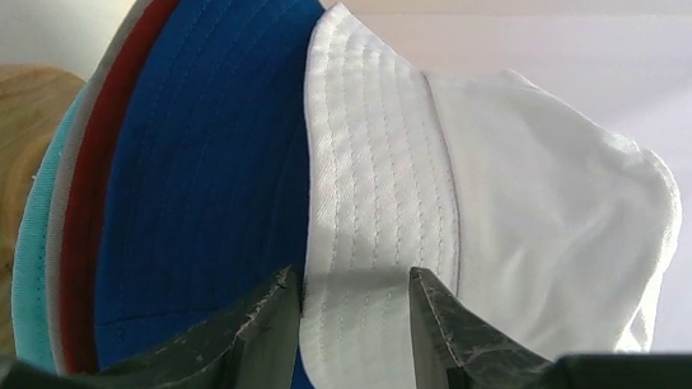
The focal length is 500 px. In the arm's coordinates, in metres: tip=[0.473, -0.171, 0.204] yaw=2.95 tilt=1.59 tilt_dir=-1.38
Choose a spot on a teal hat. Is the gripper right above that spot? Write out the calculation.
Teal hat: pixel (29, 280)
Spot straight below the gripper: (346, 277)
Offset right in the image ≈ -0.004 m
Offset up in the image ≈ -0.002 m
Image right, in the arm's axes = (cos(yaw), sin(yaw)) = (cos(2.95), sin(2.95)) = (-0.982, 0.190)
Image up, in the arm's axes = (-sin(yaw), cos(yaw)) = (-0.190, -0.982)
Move = offset right · image right + offset up · image up = -0.004 · (-0.982, 0.190) + (-0.002) · (-0.190, -0.982) = (0.004, 0.001) m
Goal = tip + move = (0.473, -0.171) + (0.004, 0.001) = (0.477, -0.170) m
Distance to move = √(0.004² + 0.001²) = 0.004 m
Lined up (within 0.02 m)? 0.004 < 0.02, so yes
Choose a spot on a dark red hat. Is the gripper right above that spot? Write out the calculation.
Dark red hat: pixel (99, 178)
Spot straight below the gripper: (346, 277)
Offset right in the image ≈ -0.031 m
Offset up in the image ≈ 0.009 m
Image right, in the arm's axes = (cos(yaw), sin(yaw)) = (cos(2.95), sin(2.95)) = (-0.982, 0.190)
Image up, in the arm's axes = (-sin(yaw), cos(yaw)) = (-0.190, -0.982)
Move = offset right · image right + offset up · image up = -0.031 · (-0.982, 0.190) + 0.009 · (-0.190, -0.982) = (0.029, -0.015) m
Goal = tip + move = (0.473, -0.171) + (0.029, -0.015) = (0.502, -0.186) m
Distance to move = √(0.029² + (-0.015)²) = 0.033 m
Lined up (within 0.02 m)? 0.033 ≥ 0.02, so no
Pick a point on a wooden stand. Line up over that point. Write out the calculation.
Wooden stand: pixel (6, 140)
Spot straight below the gripper: (346, 277)
Offset right in the image ≈ -0.021 m
Offset up in the image ≈ 0.086 m
Image right, in the arm's axes = (cos(yaw), sin(yaw)) = (cos(2.95), sin(2.95)) = (-0.982, 0.190)
Image up, in the arm's axes = (-sin(yaw), cos(yaw)) = (-0.190, -0.982)
Move = offset right · image right + offset up · image up = -0.021 · (-0.982, 0.190) + 0.086 · (-0.190, -0.982) = (0.004, -0.088) m
Goal = tip + move = (0.473, -0.171) + (0.004, -0.088) = (0.477, -0.259) m
Distance to move = √(0.004² + (-0.088)²) = 0.088 m
Lined up already (within 0.02 m)? 0.088 ≥ 0.02, so no
